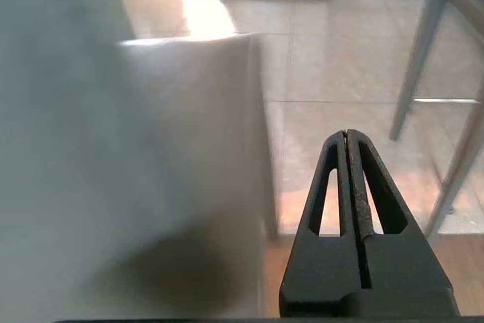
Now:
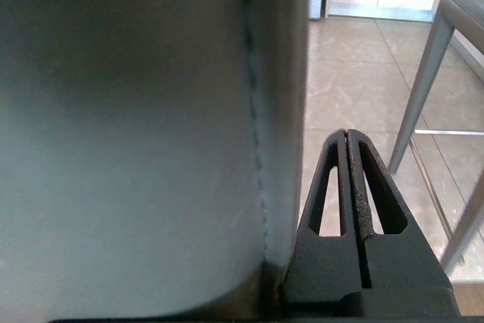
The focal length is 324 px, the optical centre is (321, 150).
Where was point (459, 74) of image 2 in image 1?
[465, 46]
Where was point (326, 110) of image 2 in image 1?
[334, 83]
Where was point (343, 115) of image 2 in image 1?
[350, 88]
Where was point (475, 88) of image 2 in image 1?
[480, 59]
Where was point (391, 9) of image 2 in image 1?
out of view
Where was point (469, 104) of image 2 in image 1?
[473, 75]
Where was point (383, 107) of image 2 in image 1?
[388, 79]
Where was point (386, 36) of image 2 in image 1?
[394, 11]
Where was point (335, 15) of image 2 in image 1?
out of view
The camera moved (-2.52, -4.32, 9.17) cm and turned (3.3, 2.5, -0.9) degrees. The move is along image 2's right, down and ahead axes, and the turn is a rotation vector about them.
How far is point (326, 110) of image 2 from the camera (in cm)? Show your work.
Match in image 1: (334, 83)
Lens distortion: small
Corrected for the turn = (334, 83) rotated by (-3.3, -2.5, 0.9) degrees = (321, 102)
Disparity in y = 102 - 110 = -8 px, too small to triangulate
Estimated depth ≈ 137.1 cm
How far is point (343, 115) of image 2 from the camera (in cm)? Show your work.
Match in image 1: (350, 88)
Lens distortion: small
Corrected for the turn = (350, 88) rotated by (-3.3, -2.5, 0.9) degrees = (336, 108)
Disparity in x = 336 - 343 = -7 px, too small to triangulate
Estimated depth ≈ 135.6 cm
